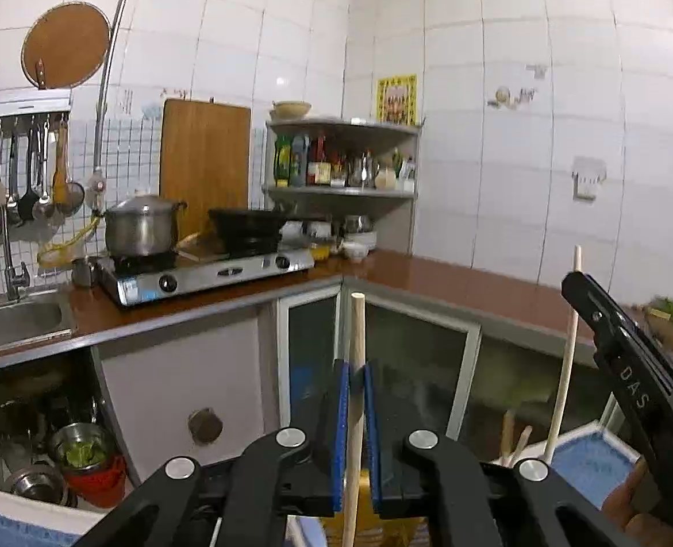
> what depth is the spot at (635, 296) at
about 1.08 m
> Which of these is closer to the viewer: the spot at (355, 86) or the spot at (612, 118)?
the spot at (612, 118)
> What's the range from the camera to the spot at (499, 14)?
about 1.24 m
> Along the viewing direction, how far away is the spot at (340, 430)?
about 0.08 m
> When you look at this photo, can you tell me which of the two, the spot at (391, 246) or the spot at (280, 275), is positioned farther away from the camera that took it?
the spot at (391, 246)
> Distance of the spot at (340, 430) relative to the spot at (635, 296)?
about 1.58 m
